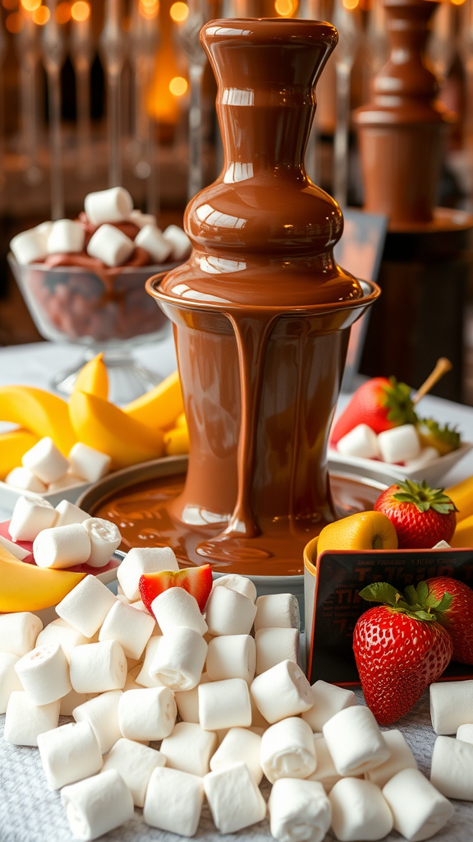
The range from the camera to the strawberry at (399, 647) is 23.3 in.
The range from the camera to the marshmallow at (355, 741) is 21.9 in.
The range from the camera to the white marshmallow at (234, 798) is 21.8 in.
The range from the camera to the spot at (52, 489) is 31.0 in.
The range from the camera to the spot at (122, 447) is 32.5 in.
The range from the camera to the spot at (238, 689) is 22.9 in.
